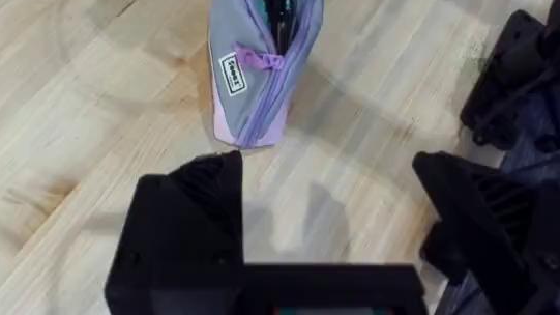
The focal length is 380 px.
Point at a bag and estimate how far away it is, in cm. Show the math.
Pixel: (268, 3)
Opposite edges: (209, 45), (312, 45)
Apparent size = 312 - 209 = 103 px
Real size ~ 10.3 cm
Depth = focal length * real size / apparent size = 380 * 10.3 / 103 = 38.0 cm
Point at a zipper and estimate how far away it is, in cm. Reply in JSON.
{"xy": [249, 133], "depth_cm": 35.1}
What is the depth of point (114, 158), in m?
0.37
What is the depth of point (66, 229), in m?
0.34
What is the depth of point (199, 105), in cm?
39.8
